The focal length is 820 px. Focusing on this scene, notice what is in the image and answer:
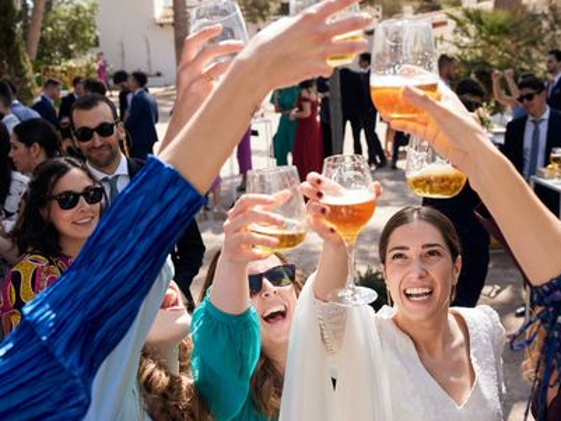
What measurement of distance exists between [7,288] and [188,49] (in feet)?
6.29

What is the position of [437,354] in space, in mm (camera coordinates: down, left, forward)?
(483, -526, 2730)

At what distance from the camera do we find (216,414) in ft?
7.98

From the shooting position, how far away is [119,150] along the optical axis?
5.01m

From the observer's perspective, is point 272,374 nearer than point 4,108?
Yes

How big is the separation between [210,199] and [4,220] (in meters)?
6.65

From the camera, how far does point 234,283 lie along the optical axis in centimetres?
228

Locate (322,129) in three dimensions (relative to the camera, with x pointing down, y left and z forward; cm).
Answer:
(-132, -69, 1351)

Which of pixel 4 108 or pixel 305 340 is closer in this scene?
pixel 305 340

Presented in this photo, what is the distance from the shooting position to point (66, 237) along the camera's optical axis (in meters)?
3.44

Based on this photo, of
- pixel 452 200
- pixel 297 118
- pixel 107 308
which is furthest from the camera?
pixel 297 118

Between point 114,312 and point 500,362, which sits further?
point 500,362

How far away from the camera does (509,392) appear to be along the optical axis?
6.02 metres

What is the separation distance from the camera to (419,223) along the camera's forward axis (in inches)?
112

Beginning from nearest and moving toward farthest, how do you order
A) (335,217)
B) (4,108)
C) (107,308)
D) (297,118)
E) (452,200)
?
(107,308) < (335,217) < (452,200) < (4,108) < (297,118)

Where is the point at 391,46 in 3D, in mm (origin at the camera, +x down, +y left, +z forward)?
(-377, -255, 1916)

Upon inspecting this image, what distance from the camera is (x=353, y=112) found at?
14885 mm

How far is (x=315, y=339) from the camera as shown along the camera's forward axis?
90.2 inches

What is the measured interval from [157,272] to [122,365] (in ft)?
2.45

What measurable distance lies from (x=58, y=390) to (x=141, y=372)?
3.78 feet

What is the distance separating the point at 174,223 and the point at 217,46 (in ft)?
2.19

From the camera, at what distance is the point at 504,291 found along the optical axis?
27.6 ft

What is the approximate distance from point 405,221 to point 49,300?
1.80 metres
